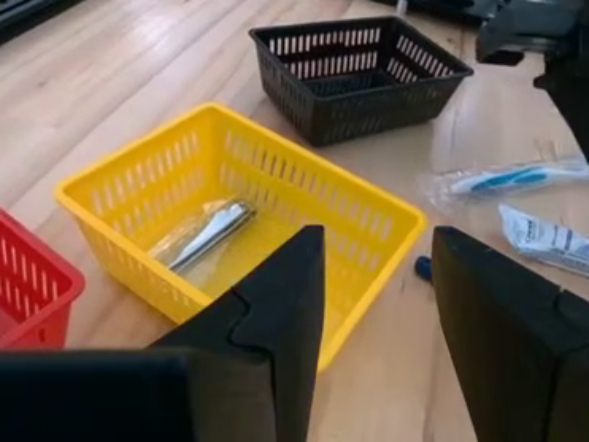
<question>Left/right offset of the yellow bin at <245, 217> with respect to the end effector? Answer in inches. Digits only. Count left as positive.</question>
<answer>2.5</answer>
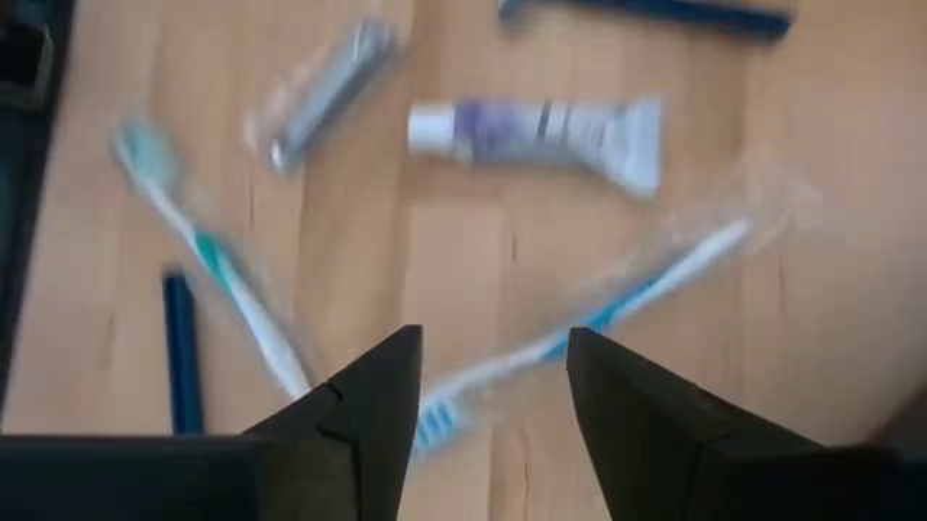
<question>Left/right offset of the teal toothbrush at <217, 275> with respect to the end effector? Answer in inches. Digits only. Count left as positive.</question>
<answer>4.6</answer>
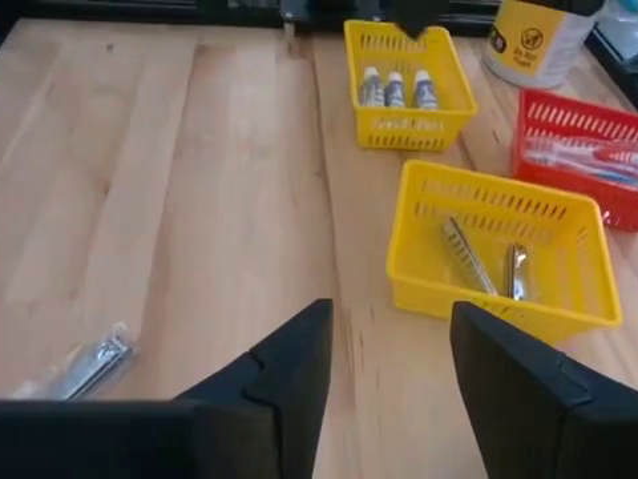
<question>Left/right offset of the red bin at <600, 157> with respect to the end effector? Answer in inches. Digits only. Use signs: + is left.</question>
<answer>-8.2</answer>
